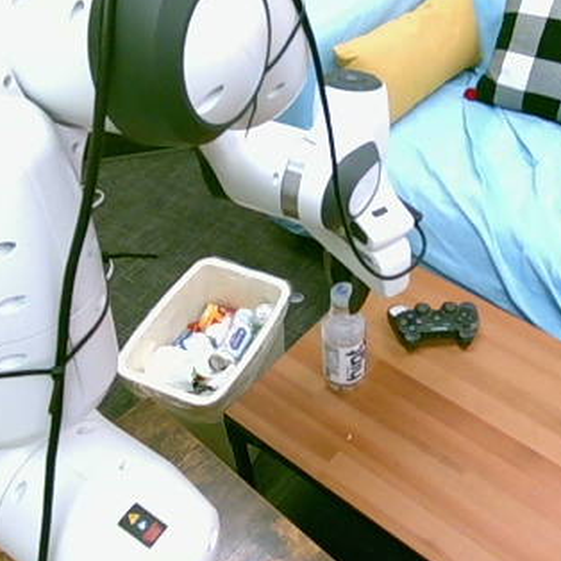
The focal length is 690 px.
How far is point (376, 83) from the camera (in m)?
0.727
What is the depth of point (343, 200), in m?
0.695
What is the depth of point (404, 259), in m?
0.828
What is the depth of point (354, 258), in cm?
86.9
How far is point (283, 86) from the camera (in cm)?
49.3
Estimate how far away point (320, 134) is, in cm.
70.2
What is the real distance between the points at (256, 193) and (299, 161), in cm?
6.1
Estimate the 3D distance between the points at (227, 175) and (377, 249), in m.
0.198
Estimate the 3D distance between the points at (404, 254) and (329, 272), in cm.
16.7
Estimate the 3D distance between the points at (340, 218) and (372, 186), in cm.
5.7
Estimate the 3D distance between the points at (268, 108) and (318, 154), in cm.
18.7
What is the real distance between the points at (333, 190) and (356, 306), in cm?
28.4
